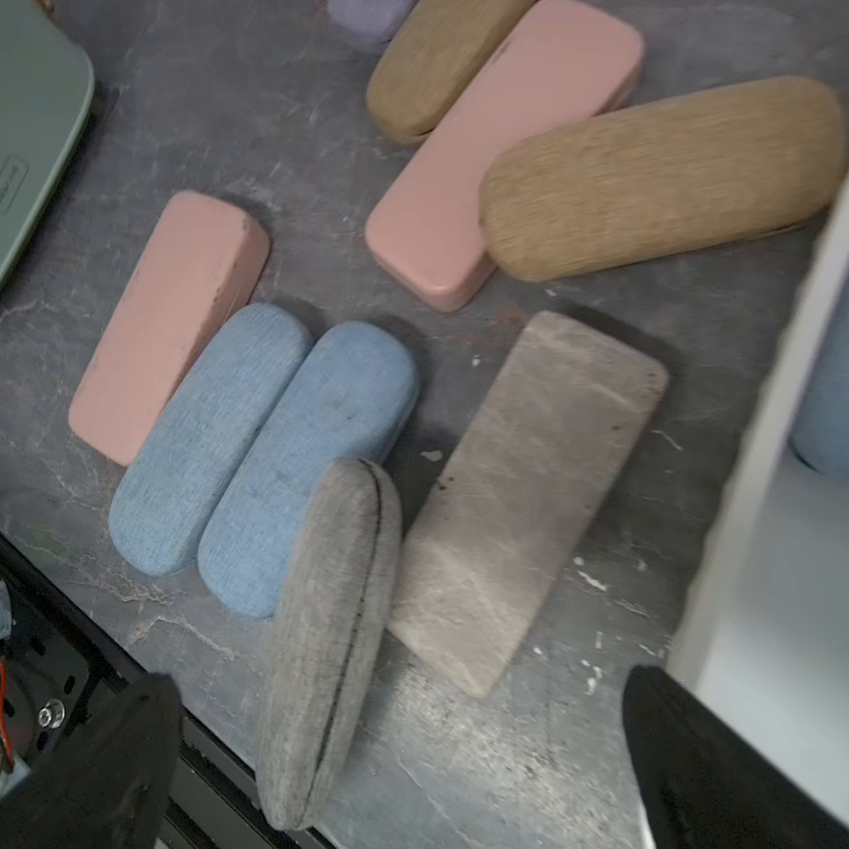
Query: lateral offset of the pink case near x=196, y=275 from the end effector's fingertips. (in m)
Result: left by 0.128
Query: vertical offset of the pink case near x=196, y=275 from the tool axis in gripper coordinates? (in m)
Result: up by 0.034
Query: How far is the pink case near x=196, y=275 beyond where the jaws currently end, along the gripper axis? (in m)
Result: 0.233
